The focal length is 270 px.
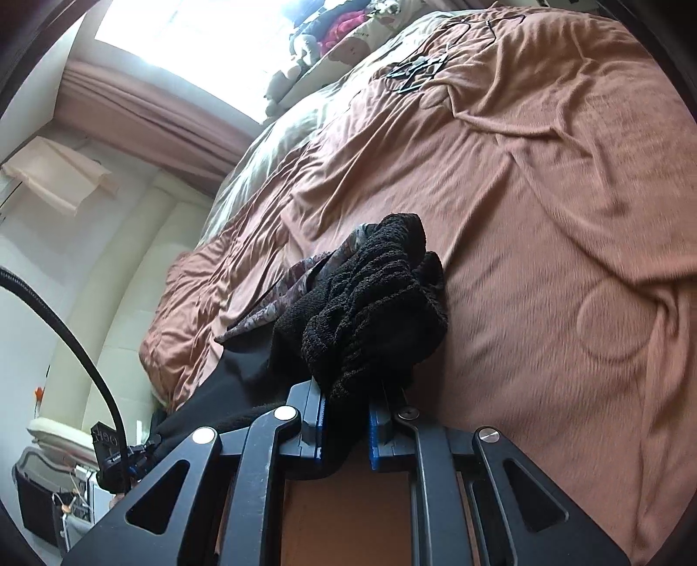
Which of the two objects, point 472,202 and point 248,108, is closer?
point 472,202

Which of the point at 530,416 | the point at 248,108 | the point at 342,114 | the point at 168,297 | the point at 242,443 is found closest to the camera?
the point at 242,443

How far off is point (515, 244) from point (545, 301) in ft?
0.156

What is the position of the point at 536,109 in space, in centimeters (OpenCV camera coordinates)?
(19.2, -18.5, 17.3)

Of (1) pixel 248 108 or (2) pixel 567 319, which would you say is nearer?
(2) pixel 567 319

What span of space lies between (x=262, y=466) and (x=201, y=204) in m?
1.743

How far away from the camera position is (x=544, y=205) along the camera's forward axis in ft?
0.469

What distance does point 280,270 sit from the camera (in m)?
0.447

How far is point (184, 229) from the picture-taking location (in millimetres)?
1320

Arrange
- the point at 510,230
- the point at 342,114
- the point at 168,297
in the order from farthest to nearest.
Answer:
the point at 168,297 > the point at 342,114 > the point at 510,230

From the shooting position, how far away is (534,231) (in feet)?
0.479

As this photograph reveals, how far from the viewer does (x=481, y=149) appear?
0.215m

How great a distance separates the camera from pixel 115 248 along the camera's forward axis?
1.047m

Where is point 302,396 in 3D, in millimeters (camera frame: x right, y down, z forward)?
(-14, 34, 88)

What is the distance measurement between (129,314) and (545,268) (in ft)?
4.466

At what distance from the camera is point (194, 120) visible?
1.093 metres

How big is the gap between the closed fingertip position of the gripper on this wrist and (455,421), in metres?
0.073

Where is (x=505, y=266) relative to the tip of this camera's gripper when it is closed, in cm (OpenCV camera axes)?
(10.3, -5.5, 2.6)

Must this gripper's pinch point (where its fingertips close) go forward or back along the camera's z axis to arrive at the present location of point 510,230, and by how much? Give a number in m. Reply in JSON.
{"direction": "forward", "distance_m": 0.032}

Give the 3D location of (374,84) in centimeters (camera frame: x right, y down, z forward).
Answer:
(7.1, -48.9, 49.7)

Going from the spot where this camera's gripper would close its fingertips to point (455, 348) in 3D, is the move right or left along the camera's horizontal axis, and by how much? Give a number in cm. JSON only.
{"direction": "right", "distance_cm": 6.8}

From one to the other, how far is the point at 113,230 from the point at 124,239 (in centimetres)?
10.2

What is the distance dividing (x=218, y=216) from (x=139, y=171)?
0.928m

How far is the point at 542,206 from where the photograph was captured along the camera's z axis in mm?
146

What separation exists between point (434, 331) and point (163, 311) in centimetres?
98.5

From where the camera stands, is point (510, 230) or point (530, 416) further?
point (510, 230)

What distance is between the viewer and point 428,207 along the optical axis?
24.0 centimetres
